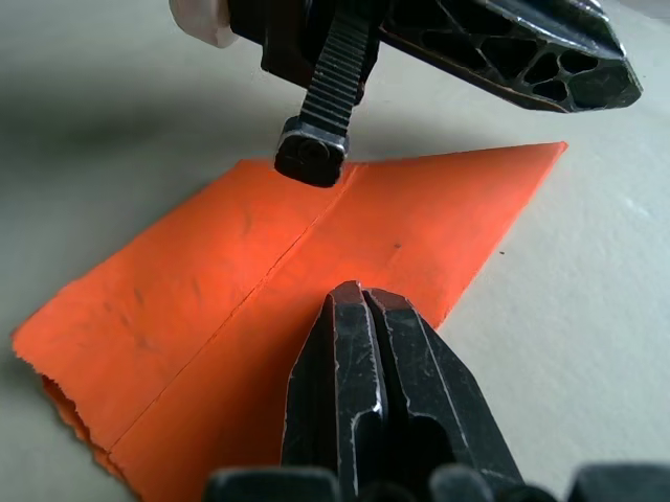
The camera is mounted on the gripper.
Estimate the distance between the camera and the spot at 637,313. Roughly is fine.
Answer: 106 mm
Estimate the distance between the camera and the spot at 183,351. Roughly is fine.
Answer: 97 mm
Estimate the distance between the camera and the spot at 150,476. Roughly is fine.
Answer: 83 mm
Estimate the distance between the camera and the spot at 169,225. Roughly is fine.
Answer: 114 mm
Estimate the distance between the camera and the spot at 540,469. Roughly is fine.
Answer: 88 mm
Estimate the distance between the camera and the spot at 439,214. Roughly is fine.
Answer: 118 mm
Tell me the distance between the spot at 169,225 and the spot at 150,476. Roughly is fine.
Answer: 63 mm
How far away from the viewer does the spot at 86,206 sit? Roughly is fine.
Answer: 122 mm
